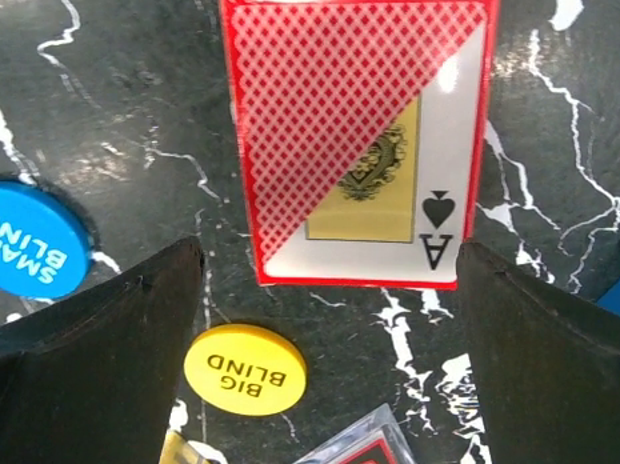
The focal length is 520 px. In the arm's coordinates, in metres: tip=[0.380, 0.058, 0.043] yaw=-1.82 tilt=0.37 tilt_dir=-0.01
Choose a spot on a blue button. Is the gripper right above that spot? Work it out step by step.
Blue button: pixel (15, 235)
Going straight down, the gripper lands at: (328, 239)
Gap right in the image ≈ -0.113 m
Gap up in the image ≈ -0.016 m
Image right, in the arm's axes = (cos(yaw), sin(yaw)) = (cos(-1.82), sin(-1.82)) = (-0.247, -0.969)
Image up, in the arm's axes = (-sin(yaw), cos(yaw)) = (0.969, -0.247)
Move = gap right × image right + gap up × image up = -0.113 × (-0.247, -0.969) + (-0.016) × (0.969, -0.247) = (0.012, 0.113) m
Target = tip + move = (0.380, 0.058) + (0.012, 0.113) = (0.392, 0.171) m
Length of the move = √(0.012² + 0.113²) = 0.114 m
Lined up (within 0.02 m)? 0.114 ≥ 0.02, so no
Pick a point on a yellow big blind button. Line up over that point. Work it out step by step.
Yellow big blind button: pixel (243, 368)
Going straight down, the gripper lands at: (328, 239)
Gap right in the image ≈ -0.037 m
Gap up in the image ≈ -0.078 m
Image right, in the arm's axes = (cos(yaw), sin(yaw)) = (cos(-1.82), sin(-1.82)) = (-0.247, -0.969)
Image up, in the arm's axes = (-sin(yaw), cos(yaw)) = (0.969, -0.247)
Move = gap right × image right + gap up × image up = -0.037 × (-0.247, -0.969) + (-0.078) × (0.969, -0.247) = (-0.066, 0.055) m
Target = tip + move = (0.380, 0.058) + (-0.066, 0.055) = (0.314, 0.113) m
Length of the move = √((-0.066)² + 0.055²) = 0.086 m
Lined up to begin with (within 0.02 m)? 0.086 ≥ 0.02, so no
